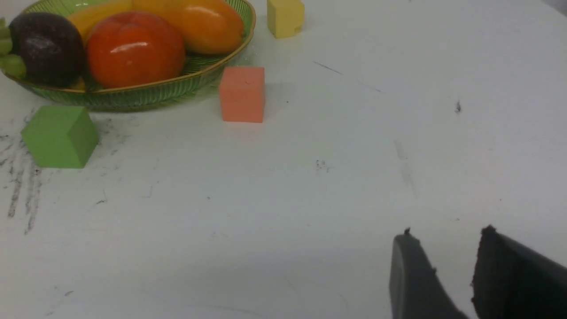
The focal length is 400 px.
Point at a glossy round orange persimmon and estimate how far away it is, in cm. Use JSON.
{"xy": [134, 43], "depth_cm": 34.3}
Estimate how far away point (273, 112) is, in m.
0.37
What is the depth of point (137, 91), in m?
0.33
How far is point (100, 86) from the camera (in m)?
0.38
